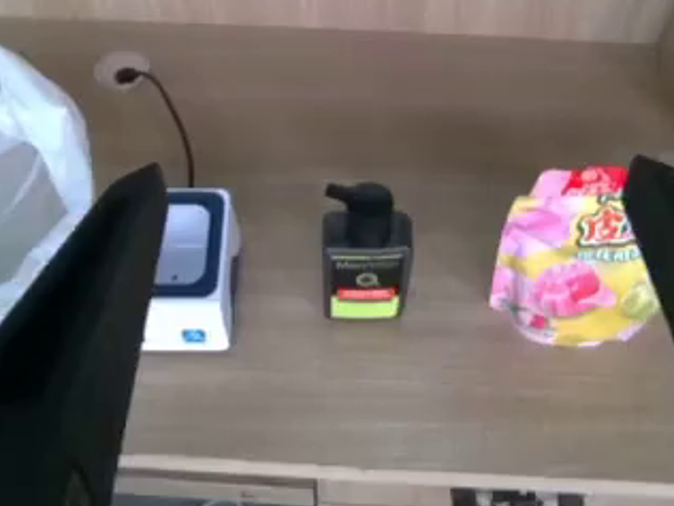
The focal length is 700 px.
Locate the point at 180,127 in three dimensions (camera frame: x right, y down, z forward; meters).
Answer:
(-0.150, -0.120, 0.658)

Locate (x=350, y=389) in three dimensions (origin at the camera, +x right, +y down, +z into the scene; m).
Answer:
(0.010, 0.101, 0.523)

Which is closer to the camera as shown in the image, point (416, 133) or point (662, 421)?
point (662, 421)

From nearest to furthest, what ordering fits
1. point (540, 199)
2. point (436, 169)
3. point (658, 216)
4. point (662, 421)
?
point (658, 216) → point (540, 199) → point (662, 421) → point (436, 169)

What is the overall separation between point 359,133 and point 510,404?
29.2cm

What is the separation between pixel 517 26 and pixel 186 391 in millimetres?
515

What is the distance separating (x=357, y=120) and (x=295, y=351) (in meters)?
0.252

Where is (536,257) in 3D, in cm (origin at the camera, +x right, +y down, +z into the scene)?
(13.3, 0.3, 46.8)

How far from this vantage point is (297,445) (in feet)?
1.644

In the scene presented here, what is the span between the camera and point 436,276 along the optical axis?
57.8cm

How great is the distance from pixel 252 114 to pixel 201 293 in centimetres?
24.7

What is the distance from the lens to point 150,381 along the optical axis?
1.723ft

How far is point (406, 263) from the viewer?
49.1 cm

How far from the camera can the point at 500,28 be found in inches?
29.41

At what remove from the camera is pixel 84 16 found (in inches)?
29.75

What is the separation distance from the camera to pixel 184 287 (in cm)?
50.2

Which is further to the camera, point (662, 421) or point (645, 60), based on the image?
point (645, 60)

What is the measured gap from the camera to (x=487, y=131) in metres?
0.672

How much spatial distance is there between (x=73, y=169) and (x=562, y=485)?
0.435 meters

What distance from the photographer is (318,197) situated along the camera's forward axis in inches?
24.52

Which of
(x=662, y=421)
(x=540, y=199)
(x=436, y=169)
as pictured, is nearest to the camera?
(x=540, y=199)

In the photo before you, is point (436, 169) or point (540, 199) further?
point (436, 169)

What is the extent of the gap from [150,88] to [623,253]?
480 millimetres
